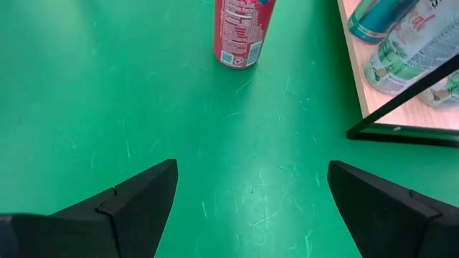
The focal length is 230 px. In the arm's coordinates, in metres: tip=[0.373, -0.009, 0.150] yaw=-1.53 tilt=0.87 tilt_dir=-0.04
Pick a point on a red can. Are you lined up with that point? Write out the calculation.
Red can: at (242, 15)
Where the gripper would land if lowered vertically: (227, 217)
Offset right in the image ≈ 0.005 m
Offset up in the image ≈ 0.186 m
Image right, in the arm's axes = (cos(yaw), sin(yaw)) = (cos(-1.53), sin(-1.53)) = (0.041, -0.999)
Image up, in the arm's axes = (-sin(yaw), cos(yaw)) = (0.999, 0.041)
Move = offset right · image right + offset up · image up = 0.005 · (0.041, -0.999) + 0.186 · (0.999, 0.041) = (0.186, 0.003) m
Target = tip + move = (0.373, -0.009) + (0.186, 0.003) = (0.559, -0.006) m
Distance to move = √(0.186² + 0.003²) = 0.186 m
Lined up (within 0.02 m)? 0.186 ≥ 0.02, so no
